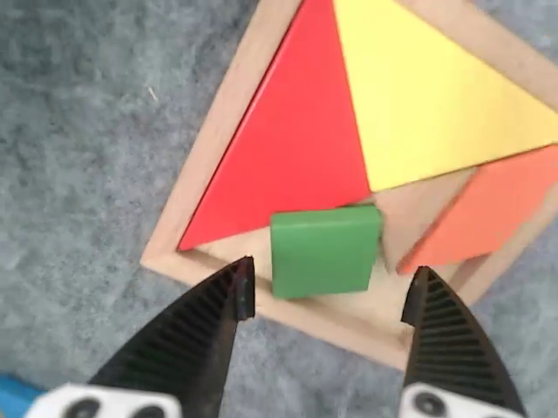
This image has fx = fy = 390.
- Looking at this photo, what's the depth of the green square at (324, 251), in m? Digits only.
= 0.137
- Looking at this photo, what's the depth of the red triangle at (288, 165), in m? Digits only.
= 0.128
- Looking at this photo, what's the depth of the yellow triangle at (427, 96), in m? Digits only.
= 0.120
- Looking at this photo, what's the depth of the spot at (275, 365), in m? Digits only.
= 0.173
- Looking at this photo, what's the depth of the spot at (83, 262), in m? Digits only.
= 0.147
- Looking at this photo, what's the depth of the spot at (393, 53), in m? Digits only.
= 0.114
